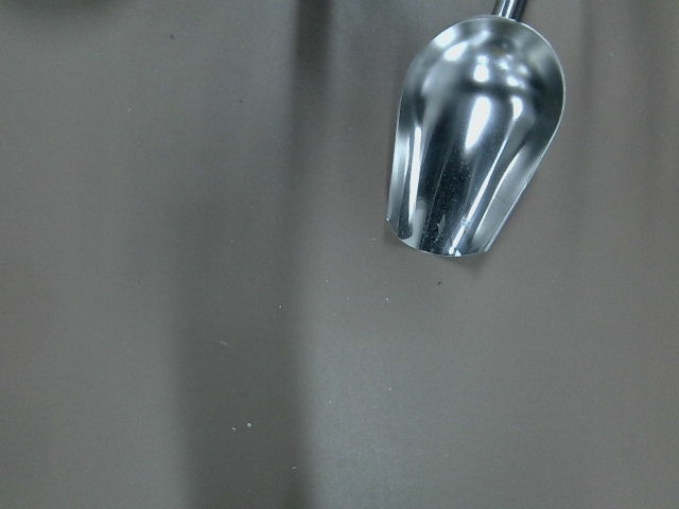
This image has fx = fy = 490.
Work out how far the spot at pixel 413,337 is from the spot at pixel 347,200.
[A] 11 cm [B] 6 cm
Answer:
A
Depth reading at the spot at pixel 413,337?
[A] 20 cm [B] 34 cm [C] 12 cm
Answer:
B
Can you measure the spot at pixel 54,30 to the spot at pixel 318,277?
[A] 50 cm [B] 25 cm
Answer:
B
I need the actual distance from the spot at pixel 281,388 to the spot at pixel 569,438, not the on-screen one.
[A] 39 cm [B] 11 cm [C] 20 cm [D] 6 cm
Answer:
C
